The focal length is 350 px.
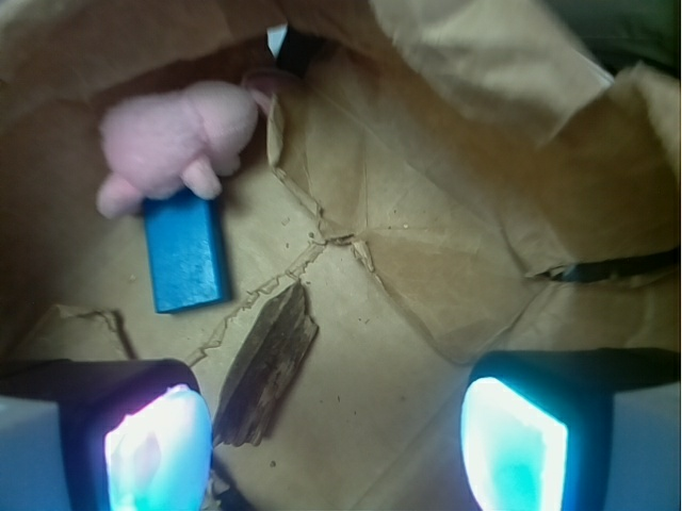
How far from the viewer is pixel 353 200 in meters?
0.162

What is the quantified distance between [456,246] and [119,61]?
153mm

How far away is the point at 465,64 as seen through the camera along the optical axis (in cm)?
7.5

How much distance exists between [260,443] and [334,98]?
0.159 metres

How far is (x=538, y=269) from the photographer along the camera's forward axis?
0.145 m

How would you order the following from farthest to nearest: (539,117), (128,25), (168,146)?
1. (168,146)
2. (128,25)
3. (539,117)

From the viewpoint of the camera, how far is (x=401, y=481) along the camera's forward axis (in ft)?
0.451

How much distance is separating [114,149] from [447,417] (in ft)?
0.567

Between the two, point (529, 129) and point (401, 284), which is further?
point (401, 284)

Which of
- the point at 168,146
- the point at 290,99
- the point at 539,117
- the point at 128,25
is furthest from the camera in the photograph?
the point at 290,99

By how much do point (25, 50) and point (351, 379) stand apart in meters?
0.165

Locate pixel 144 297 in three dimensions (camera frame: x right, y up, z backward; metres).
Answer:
(-0.083, -0.017, -0.159)

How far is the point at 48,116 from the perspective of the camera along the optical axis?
0.124 m

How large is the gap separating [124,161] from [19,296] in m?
0.087

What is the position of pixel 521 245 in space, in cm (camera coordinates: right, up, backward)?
(8.5, 0.7, -14.9)

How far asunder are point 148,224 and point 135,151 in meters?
0.033

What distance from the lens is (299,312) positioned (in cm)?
15.4

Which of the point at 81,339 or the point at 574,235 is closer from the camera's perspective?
the point at 574,235

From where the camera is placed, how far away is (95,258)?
163mm

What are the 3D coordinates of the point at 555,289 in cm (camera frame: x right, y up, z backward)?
(9.7, -1.2, -14.3)

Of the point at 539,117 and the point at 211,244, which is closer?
the point at 539,117

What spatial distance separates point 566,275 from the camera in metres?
0.135

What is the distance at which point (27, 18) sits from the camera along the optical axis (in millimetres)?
89
